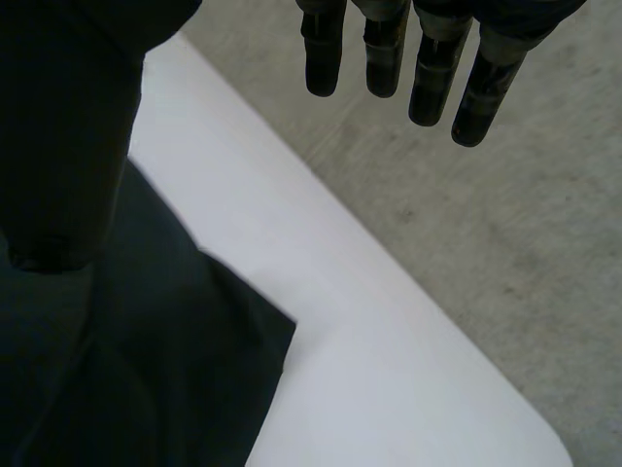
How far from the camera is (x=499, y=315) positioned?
2.063 ft

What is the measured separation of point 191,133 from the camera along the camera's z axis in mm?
518

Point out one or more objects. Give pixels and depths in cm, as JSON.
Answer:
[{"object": "dark garment", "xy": [147, 369], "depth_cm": 24.2}]

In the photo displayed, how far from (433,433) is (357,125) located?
1.639 ft

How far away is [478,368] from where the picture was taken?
589 millimetres

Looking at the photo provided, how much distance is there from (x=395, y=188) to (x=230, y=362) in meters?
0.480

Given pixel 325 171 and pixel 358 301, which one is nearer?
pixel 358 301

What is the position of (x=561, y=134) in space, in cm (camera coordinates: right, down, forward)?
(36.9, -13.9, 55.3)

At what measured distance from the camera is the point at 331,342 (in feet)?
1.278

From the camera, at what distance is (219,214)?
0.421m

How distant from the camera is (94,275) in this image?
0.264 m

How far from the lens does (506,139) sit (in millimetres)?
586

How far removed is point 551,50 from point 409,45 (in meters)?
0.205

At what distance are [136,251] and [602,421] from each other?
2.327ft

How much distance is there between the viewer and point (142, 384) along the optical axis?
0.234 m

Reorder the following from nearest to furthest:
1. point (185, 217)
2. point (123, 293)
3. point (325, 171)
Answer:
point (123, 293) → point (185, 217) → point (325, 171)

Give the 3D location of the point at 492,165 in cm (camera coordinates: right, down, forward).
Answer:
(29.0, -10.1, 60.0)

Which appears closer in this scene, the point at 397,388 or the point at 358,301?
the point at 397,388
